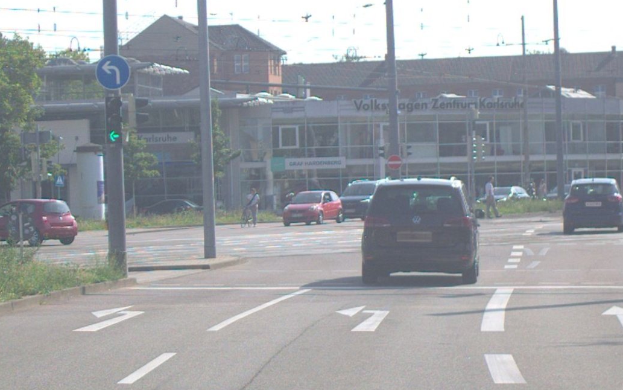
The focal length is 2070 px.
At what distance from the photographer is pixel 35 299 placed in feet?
86.4

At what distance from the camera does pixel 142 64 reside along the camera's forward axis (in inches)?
1402

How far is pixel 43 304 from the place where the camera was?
26476 millimetres

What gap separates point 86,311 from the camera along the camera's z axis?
83.8 ft

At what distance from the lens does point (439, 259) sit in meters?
32.5

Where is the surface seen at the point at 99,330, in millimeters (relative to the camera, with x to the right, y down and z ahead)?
(-2298, 1455, 22294)

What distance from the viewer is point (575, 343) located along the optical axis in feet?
67.9

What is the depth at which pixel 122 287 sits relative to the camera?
31.5 meters

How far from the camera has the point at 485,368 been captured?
17842mm

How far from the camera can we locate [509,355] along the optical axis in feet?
62.9
